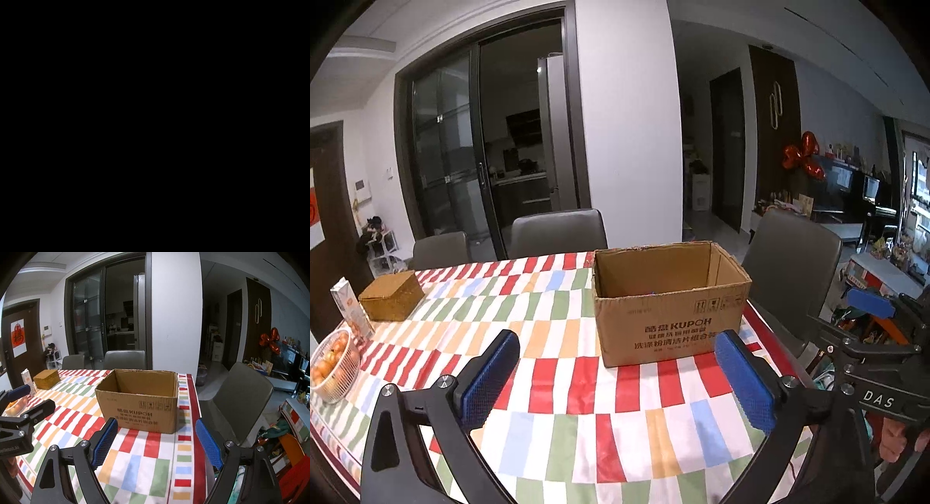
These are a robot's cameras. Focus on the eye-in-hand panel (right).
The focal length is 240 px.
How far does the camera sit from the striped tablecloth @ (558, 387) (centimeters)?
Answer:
It's roughly 33.4 centimeters from the lens.
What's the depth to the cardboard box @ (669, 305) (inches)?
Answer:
12.0 inches.
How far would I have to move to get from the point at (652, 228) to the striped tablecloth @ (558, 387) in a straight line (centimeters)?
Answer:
Roughly 132.4 centimeters in a straight line.
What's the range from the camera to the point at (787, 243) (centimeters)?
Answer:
Maybe 65.9 centimeters.
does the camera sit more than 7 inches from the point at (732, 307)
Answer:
Yes.
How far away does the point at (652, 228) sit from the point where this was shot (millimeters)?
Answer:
1544 millimeters or so.
